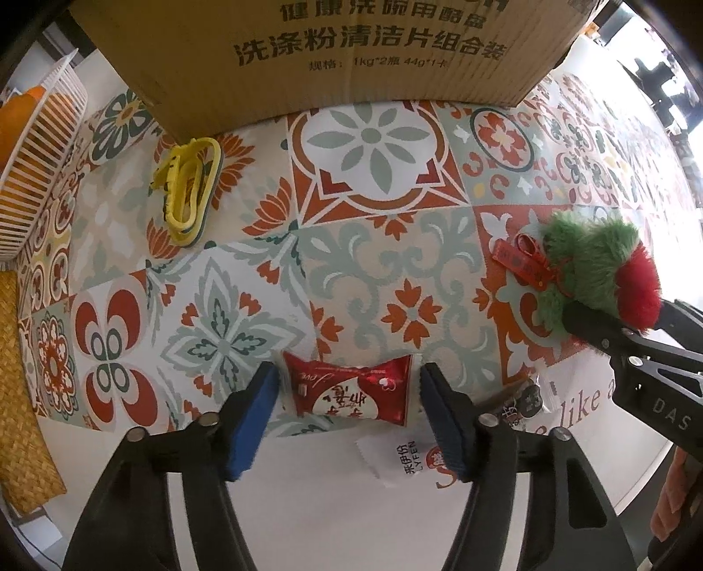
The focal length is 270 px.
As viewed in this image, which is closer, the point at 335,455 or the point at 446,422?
the point at 446,422

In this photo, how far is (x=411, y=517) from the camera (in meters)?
0.119

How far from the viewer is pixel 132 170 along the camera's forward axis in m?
0.123

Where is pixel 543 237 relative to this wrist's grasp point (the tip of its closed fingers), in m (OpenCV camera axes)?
(0.120, -0.072, 0.001)

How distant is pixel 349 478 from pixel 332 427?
33 mm

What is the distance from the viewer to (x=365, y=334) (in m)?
0.124

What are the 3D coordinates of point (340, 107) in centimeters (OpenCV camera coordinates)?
(-0.5, -11.1, 12.9)

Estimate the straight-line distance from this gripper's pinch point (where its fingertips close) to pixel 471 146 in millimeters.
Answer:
147

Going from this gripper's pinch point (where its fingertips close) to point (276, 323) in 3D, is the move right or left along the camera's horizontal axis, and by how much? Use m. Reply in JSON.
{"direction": "left", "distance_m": 0.033}

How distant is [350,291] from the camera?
0.125m

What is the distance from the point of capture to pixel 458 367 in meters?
0.125

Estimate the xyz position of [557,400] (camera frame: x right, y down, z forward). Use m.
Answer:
(0.116, 0.056, 0.109)

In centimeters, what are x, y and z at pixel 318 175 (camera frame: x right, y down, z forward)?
(-1.5, -6.3, 12.7)

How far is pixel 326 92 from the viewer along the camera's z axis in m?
0.113

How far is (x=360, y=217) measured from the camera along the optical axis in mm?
127

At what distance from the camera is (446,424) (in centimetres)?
8.0

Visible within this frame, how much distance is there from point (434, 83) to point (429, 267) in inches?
4.30

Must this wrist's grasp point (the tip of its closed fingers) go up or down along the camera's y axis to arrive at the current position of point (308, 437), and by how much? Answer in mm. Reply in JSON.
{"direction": "down", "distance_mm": 34}

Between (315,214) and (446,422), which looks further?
(315,214)

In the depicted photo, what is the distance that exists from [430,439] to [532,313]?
0.090 m

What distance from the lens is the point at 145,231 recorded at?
12.2 centimetres

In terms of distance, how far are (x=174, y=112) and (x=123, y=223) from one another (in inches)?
3.07

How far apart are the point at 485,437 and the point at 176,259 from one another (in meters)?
0.157

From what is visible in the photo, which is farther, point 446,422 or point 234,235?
point 234,235
